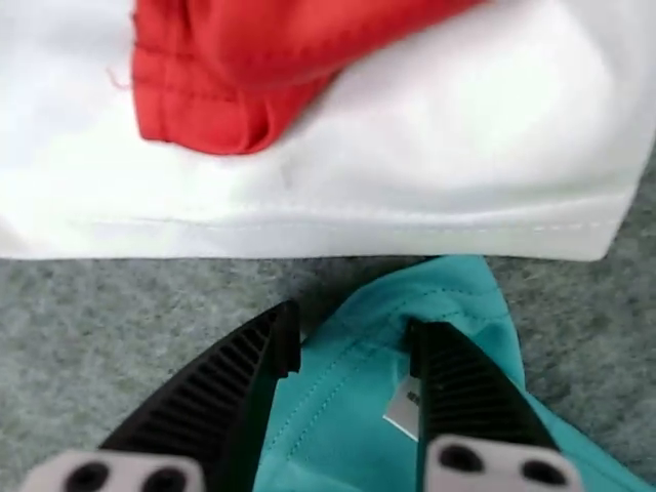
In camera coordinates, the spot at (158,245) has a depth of 108 millimeters.
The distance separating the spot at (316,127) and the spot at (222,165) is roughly 22 millimeters.
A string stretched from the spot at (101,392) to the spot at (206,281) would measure 59 millimeters.
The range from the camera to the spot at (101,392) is 145 millimeters.
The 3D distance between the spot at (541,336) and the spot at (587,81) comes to 71 millimeters.
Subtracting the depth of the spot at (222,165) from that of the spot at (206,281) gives 25 millimeters.
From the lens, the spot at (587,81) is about 76 millimeters away.
